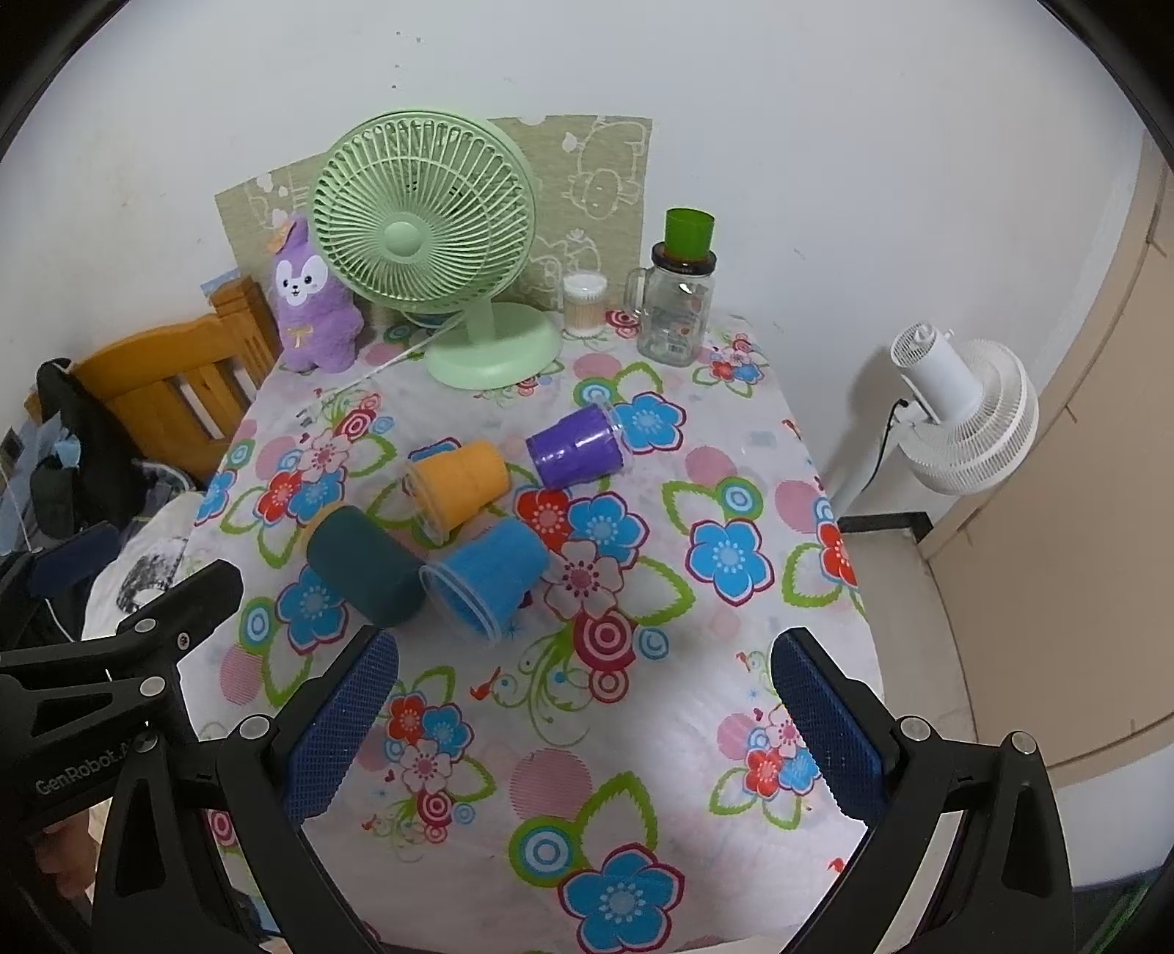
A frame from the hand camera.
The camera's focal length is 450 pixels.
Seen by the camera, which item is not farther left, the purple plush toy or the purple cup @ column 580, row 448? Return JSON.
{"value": "the purple cup"}

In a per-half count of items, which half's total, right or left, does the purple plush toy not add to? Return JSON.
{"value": "right"}

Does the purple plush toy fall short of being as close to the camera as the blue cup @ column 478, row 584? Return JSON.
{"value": "yes"}

